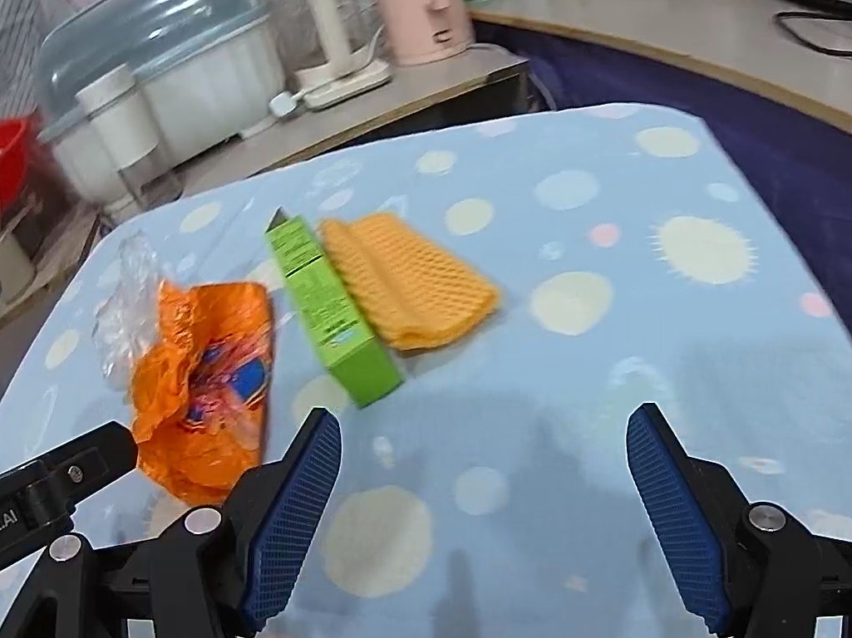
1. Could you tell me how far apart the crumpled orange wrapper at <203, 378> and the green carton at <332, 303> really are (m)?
0.095 m
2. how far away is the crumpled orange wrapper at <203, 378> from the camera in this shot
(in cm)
26.7 cm
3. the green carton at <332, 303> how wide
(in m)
0.030 m
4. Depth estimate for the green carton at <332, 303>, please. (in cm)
26.6 cm
